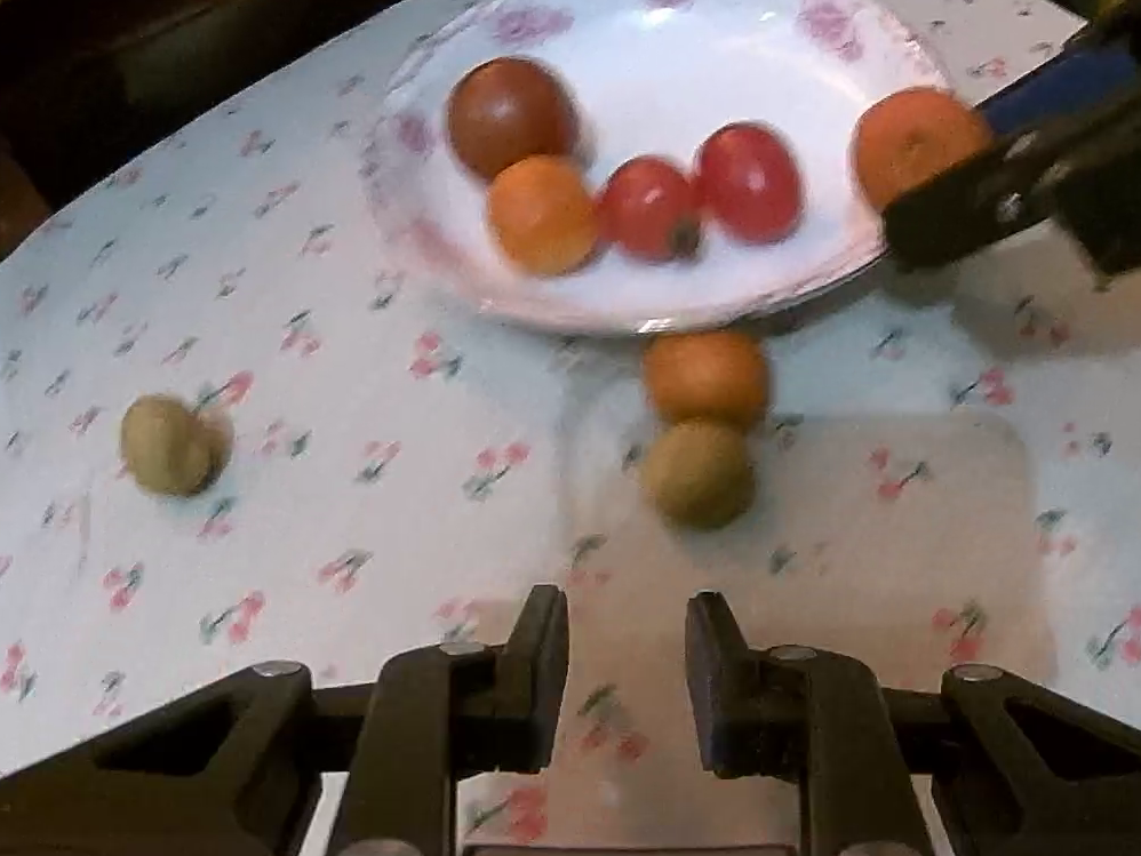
Moving the pebbled orange citrus located at column 916, row 143 over to the brownish-green round fruit located at column 696, row 473 requires a horizontal shift in the frame to the left.
Against the white floral-rimmed plate located at column 734, row 8, in depth from the camera, the pebbled orange citrus located at column 916, row 143 is closer.
In this picture, the brownish-green round fruit located at column 696, row 473 is positioned, with respect to the dark brownish-red round fruit located at column 511, row 117, to the right.
The small orange citrus located at column 541, row 213, as compared with the white floral-rimmed plate located at column 734, row 8, is found further to the left in the image.
Sliding the small orange citrus located at column 541, row 213 over to the white floral-rimmed plate located at column 734, row 8 would move it in the image in this vertical direction: up.
Pushing the brownish-green round fruit located at column 696, row 473 to the white floral-rimmed plate located at column 734, row 8 moves it, in depth from the camera, farther
